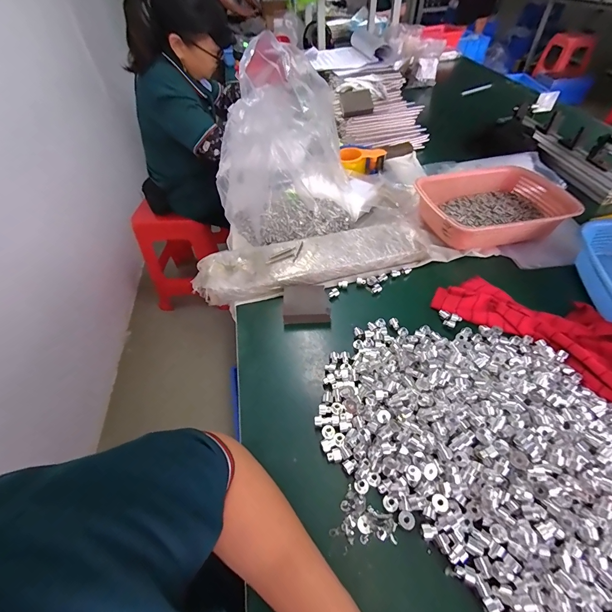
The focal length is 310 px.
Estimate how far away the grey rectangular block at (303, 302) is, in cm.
56.0
